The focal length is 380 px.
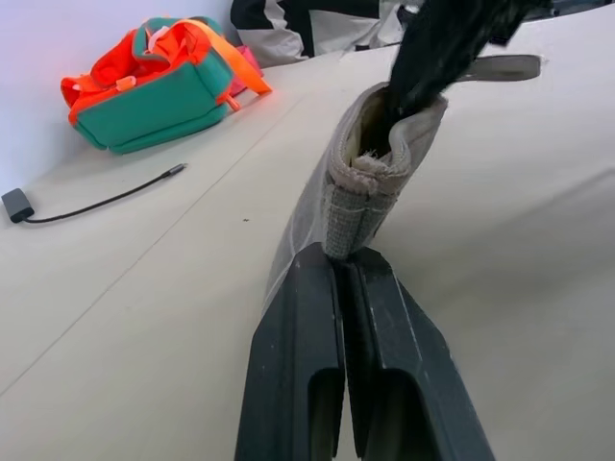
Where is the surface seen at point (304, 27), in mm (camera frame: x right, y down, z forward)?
(-5, -414, 770)

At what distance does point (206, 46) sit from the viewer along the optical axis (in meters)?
0.49

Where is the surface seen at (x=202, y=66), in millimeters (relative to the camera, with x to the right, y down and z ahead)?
(-133, -209, 483)

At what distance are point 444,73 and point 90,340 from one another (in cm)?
25.9

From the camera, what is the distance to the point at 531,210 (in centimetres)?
22.2

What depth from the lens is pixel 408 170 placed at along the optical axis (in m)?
0.07

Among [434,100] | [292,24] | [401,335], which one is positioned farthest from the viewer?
[292,24]

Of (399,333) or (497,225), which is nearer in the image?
(399,333)

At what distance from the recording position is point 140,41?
1.707ft

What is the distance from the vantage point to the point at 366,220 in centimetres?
7.5

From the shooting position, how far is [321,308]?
67 millimetres

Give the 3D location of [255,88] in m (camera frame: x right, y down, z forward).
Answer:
(-0.080, -0.221, 0.593)

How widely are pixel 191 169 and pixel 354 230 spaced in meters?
0.41

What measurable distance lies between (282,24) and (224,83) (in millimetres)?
340

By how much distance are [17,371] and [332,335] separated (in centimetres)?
27.1

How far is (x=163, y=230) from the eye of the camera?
1.082 ft

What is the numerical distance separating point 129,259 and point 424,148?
287mm

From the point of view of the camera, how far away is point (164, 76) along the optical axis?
479mm

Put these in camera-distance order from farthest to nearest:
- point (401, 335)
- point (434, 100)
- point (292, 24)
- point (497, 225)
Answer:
point (292, 24) → point (497, 225) → point (434, 100) → point (401, 335)

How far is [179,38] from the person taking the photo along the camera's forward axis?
504 millimetres

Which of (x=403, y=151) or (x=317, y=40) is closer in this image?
(x=403, y=151)

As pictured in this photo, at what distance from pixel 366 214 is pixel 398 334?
0.078 feet

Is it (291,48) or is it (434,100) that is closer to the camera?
(434,100)
